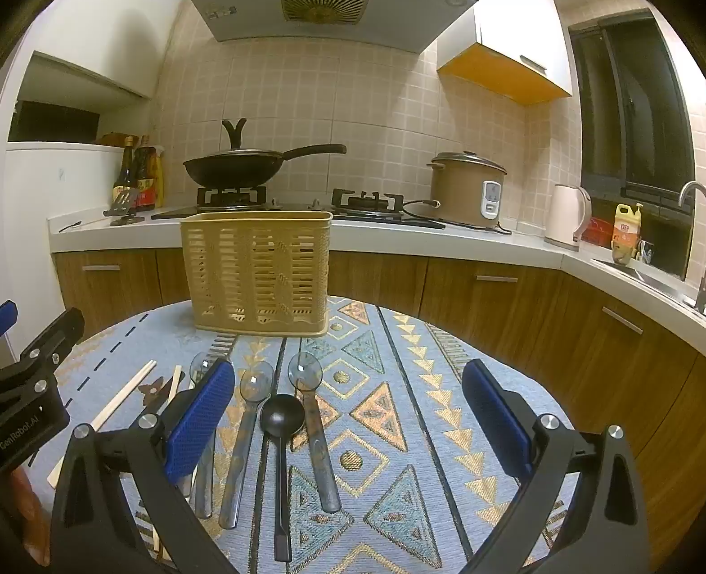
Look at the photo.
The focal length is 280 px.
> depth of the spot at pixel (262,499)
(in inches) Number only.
5.4
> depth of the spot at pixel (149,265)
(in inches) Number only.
19.0
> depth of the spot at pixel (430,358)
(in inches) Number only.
12.1
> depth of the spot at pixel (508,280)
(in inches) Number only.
25.1
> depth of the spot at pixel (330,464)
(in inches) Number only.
6.9
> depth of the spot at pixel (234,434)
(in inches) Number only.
7.4
